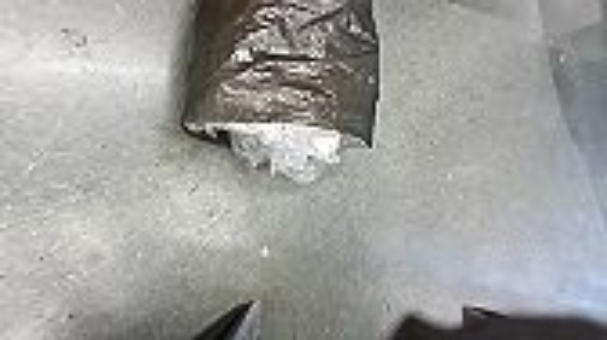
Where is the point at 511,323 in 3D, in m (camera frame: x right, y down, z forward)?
(0.134, 0.099, 0.211)

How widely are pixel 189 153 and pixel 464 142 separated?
79.5cm

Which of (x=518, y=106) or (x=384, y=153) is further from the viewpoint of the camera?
(x=518, y=106)

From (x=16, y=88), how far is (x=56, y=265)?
0.238m

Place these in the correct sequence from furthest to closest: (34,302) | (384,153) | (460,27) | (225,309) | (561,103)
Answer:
1. (561,103)
2. (460,27)
3. (384,153)
4. (225,309)
5. (34,302)

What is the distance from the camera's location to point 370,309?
2.435 ft

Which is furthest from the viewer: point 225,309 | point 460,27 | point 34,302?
point 460,27

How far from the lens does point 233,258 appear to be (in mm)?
569

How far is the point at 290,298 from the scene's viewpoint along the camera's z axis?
62.7 cm

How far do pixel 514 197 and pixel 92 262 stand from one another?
1.236 metres

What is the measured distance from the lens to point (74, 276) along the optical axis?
0.448 metres

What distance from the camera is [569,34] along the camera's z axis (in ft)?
4.664

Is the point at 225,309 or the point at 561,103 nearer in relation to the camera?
the point at 225,309

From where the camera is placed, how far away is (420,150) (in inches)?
34.02

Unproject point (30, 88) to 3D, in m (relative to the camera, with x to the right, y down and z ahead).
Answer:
(-0.360, -0.108, 0.432)

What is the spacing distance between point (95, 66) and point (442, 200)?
0.846 m

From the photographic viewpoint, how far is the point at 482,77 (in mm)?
1035

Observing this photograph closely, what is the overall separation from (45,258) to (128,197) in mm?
124

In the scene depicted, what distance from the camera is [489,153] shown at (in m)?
1.051

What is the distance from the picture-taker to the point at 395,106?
0.819 m

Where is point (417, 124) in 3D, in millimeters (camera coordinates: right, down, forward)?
(299, -119, 860)

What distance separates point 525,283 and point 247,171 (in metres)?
1.139
